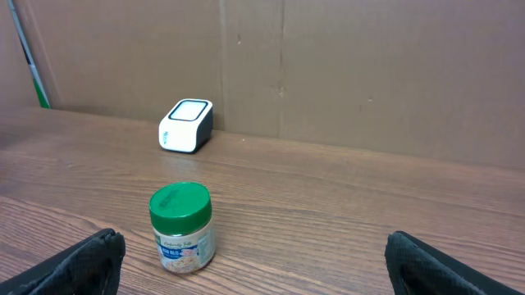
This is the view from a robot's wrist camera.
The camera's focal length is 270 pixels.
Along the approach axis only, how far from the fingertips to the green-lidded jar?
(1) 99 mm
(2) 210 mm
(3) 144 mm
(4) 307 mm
(3)
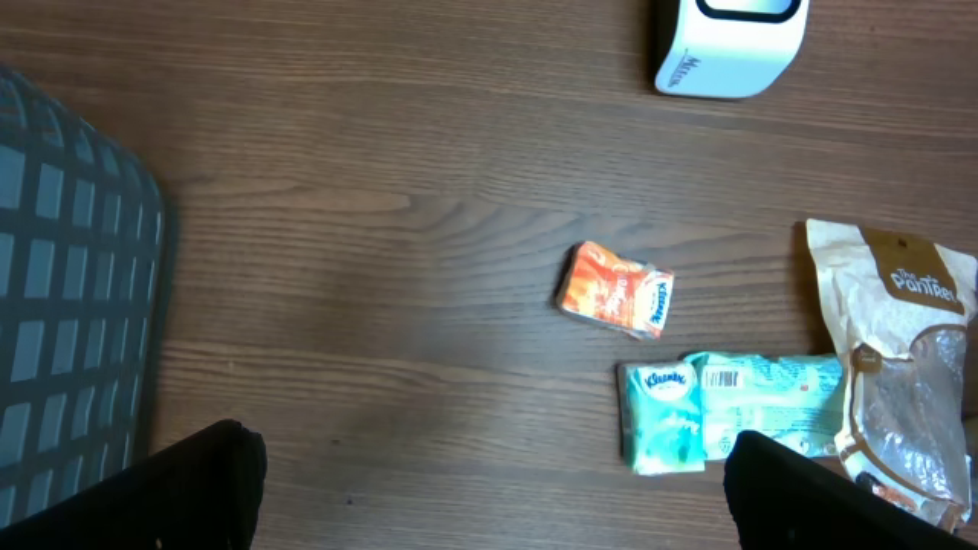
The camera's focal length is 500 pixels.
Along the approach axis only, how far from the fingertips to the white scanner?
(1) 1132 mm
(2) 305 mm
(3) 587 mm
(2)
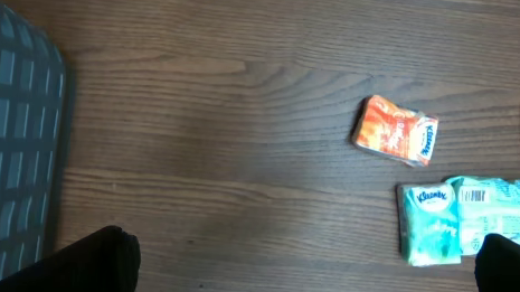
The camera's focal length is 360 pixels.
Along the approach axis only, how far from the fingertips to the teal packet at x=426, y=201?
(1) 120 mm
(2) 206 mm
(2)
